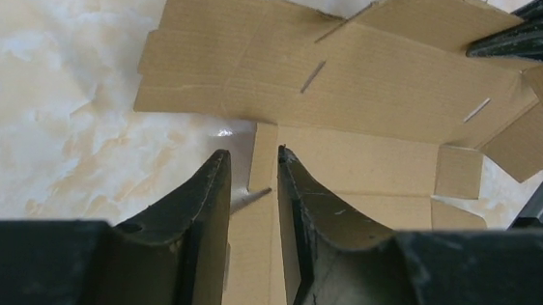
The lateral move that lines the hand up with the paper box at 375,97 is 9 centimeters right.
In camera coordinates, the paper box at 375,97 has a depth of 27 centimeters.
